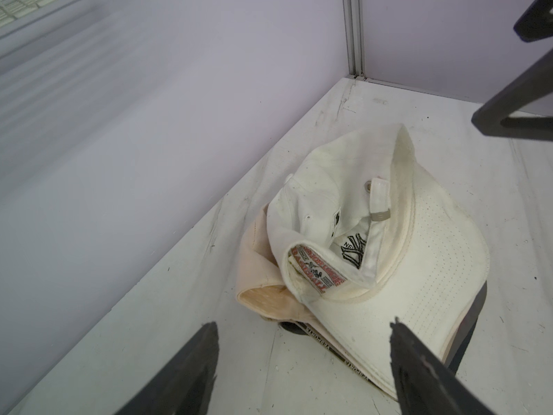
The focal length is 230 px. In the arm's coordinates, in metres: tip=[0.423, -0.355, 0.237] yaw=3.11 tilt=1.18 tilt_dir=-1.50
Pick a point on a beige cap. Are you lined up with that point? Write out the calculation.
Beige cap: pixel (263, 283)
Spot straight below the gripper: (355, 383)
Error right in the image ≈ -0.046 m
Error up in the image ≈ 0.047 m
Image right, in the arm's axes = (cos(yaw), sin(yaw)) = (cos(3.11), sin(3.11)) = (-1.000, 0.032)
Image up, in the arm's axes = (-sin(yaw), cos(yaw)) = (-0.032, -1.000)
Move = error right × image right + error up × image up = -0.046 × (-1.000, 0.032) + 0.047 × (-0.032, -1.000) = (0.044, -0.048) m
Goal = tip + move = (0.423, -0.355) + (0.044, -0.048) = (0.467, -0.403) m
Distance to move = √(0.044² + (-0.048)²) = 0.065 m
Lined up (within 0.02 m)? 0.065 ≥ 0.02, so no
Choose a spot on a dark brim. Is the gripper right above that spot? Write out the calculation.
Dark brim: pixel (472, 315)
Spot straight below the gripper: (355, 383)
Error right in the image ≈ 0.131 m
Error up in the image ≈ 0.050 m
Image right, in the arm's axes = (cos(yaw), sin(yaw)) = (cos(3.11), sin(3.11)) = (-1.000, 0.032)
Image up, in the arm's axes = (-sin(yaw), cos(yaw)) = (-0.032, -1.000)
Move = error right × image right + error up × image up = 0.131 × (-1.000, 0.032) + 0.050 × (-0.032, -1.000) = (-0.133, -0.046) m
Goal = tip + move = (0.423, -0.355) + (-0.133, -0.046) = (0.290, -0.401) m
Distance to move = √((-0.133)² + (-0.046)²) = 0.141 m
Lined up (within 0.02 m)? 0.141 ≥ 0.02, so no
